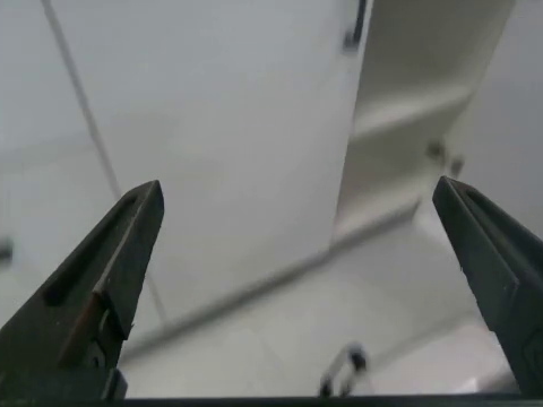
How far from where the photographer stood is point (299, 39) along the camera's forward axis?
0.480 meters

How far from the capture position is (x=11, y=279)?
18.61 inches

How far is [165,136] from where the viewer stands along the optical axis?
0.463 metres

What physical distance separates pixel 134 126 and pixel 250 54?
164 millimetres

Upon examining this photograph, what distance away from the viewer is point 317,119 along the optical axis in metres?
0.588

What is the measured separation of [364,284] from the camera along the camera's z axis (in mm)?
950

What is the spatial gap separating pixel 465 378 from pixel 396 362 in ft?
0.476

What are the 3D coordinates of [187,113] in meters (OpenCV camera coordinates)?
(-0.104, -0.111, 0.460)

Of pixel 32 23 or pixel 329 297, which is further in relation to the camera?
pixel 329 297

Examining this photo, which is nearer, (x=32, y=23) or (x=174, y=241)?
(x=32, y=23)

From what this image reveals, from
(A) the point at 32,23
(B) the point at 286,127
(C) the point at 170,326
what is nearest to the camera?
(A) the point at 32,23

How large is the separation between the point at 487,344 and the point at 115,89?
0.902 metres

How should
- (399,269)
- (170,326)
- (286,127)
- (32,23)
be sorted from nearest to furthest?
(32,23) → (286,127) → (170,326) → (399,269)

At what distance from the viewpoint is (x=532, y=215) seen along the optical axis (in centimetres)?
83.2

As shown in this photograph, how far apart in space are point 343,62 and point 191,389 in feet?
2.212

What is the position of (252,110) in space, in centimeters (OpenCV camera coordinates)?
(-2.6, -12.7, 51.0)

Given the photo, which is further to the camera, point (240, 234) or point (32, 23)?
point (240, 234)

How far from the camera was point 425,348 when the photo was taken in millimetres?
822

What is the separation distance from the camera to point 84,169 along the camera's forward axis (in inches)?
17.04

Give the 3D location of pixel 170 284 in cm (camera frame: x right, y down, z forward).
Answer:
(-17.7, 14.2, 64.7)

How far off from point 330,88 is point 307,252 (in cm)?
39.8

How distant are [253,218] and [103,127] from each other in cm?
31.0

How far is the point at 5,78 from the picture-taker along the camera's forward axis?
0.339 meters
